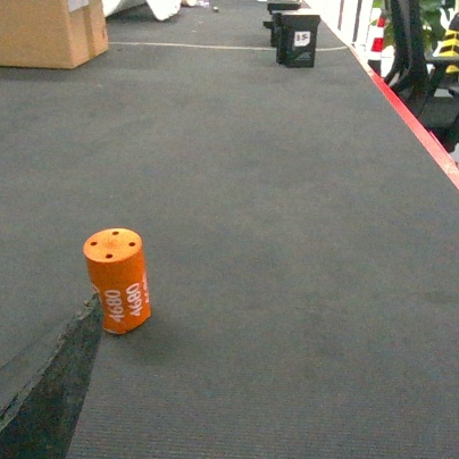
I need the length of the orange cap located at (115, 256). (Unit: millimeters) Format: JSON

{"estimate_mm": 85}

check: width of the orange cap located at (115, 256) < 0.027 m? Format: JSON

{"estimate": false}

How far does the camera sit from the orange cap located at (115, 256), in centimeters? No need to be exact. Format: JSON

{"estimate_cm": 35}

